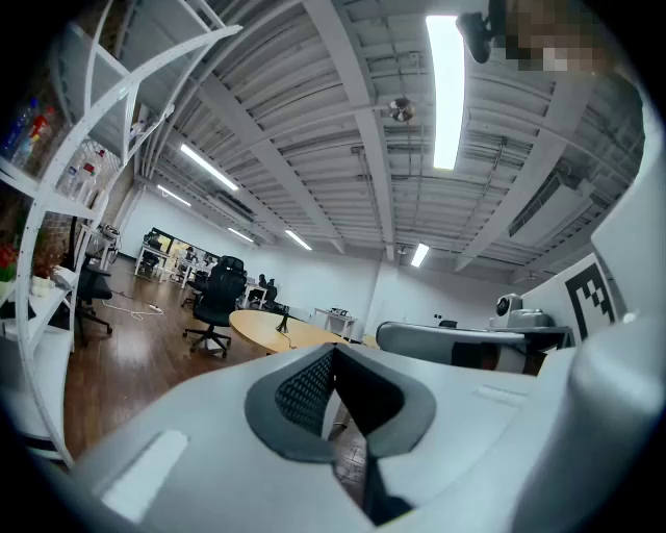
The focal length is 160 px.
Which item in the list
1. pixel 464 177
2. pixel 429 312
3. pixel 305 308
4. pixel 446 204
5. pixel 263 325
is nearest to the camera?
pixel 263 325

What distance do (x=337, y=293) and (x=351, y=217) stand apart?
2.487 meters

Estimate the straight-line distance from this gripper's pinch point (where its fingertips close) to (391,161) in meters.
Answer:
2.410

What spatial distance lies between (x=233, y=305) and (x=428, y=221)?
12.084 ft

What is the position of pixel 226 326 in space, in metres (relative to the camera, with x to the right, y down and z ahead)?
(-1.250, 0.731, 1.580)

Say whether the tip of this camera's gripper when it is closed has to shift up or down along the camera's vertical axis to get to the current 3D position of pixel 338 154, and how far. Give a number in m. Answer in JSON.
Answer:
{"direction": "up", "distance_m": 1.644}

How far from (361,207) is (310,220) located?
1721 mm

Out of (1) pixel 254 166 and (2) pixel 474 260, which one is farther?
(2) pixel 474 260

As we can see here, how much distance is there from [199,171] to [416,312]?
22.181 feet

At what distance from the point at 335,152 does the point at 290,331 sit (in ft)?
7.597

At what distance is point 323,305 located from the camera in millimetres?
5054

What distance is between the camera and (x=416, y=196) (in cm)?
228.6

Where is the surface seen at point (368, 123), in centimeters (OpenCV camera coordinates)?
(34.6, -132.7, 115.0)

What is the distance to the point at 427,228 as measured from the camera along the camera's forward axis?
9.906 ft

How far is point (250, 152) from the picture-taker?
2.212m

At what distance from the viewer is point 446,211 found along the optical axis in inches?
91.47

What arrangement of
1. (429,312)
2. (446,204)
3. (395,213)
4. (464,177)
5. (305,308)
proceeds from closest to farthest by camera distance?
(464,177) < (446,204) < (395,213) < (429,312) < (305,308)

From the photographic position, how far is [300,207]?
12.418 feet

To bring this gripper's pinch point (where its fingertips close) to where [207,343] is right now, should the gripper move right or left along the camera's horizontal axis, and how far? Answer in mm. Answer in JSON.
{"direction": "left", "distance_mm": 1689}

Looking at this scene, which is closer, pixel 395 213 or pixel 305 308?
pixel 395 213

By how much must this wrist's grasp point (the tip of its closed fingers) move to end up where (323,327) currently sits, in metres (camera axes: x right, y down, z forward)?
(-0.292, 1.968, 4.719)

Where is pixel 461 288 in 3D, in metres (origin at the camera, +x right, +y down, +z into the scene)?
(3.602, 0.673, 3.604)

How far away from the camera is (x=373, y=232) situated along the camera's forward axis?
401.2 cm

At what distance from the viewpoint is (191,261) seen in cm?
369.7

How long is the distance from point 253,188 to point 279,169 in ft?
5.035

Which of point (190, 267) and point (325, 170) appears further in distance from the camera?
point (190, 267)

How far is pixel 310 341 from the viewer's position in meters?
1.025
